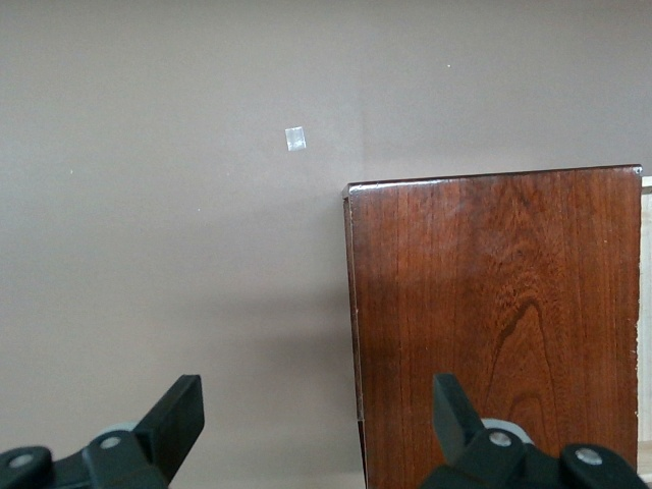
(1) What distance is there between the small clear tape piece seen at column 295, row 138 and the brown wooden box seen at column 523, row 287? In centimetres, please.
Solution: 34.4 centimetres
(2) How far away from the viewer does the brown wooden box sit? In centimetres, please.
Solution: 35.1 centimetres
